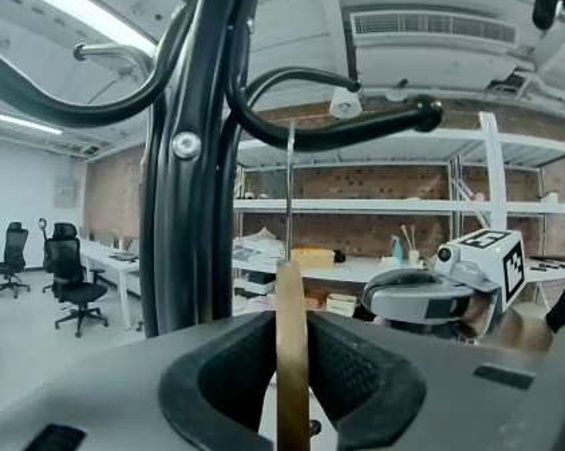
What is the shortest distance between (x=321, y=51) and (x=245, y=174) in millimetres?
1424

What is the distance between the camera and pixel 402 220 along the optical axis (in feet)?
5.201

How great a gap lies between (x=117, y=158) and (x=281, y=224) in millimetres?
3512

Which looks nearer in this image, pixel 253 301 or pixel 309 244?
pixel 253 301

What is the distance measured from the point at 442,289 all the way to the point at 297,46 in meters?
2.092

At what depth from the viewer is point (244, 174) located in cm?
206.8

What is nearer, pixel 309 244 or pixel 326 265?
pixel 326 265

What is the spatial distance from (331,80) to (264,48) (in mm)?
1939

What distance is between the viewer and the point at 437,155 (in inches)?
51.63

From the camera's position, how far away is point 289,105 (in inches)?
77.78

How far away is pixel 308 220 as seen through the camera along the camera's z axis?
1.863 m

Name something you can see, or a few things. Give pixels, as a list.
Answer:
- hook (289, 190)

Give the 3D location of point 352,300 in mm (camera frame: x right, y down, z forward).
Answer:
(519, 559, 1412)

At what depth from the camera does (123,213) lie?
2.913 m

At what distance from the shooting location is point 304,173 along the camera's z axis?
1865mm

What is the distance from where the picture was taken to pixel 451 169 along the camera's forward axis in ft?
4.440

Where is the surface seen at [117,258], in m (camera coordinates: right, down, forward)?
(-2.106, 0.449, 2.147)

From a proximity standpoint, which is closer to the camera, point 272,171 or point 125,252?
point 272,171
